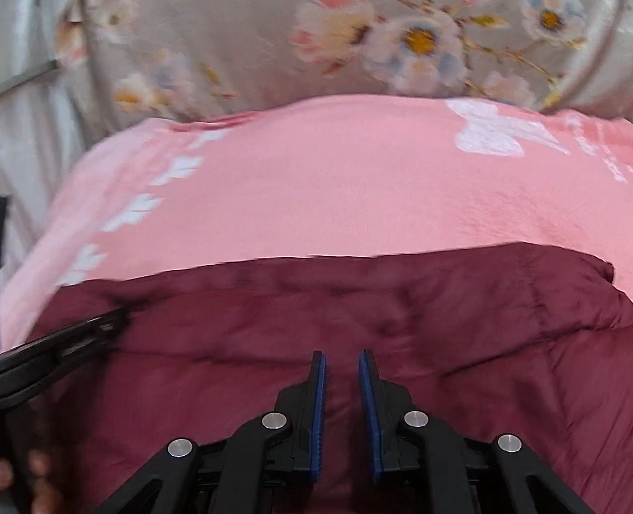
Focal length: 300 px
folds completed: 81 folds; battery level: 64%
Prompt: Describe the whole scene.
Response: A maroon, puffy piece of fabric lies on a pink cloth with white designs. Behind it hangs a pale fabric with a floral print. Black gripper jaws with blue inner edges reach in from the bottom, and another black device and some fingertips show at the left edge.

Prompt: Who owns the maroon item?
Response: The photo can't show who owns it.

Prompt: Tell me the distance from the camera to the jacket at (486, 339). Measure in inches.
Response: 4.5 in

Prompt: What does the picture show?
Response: A black gripper in front of a maroon quilted fabric item on a pink cloth, with floral fabric behind.

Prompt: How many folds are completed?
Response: 81 folds

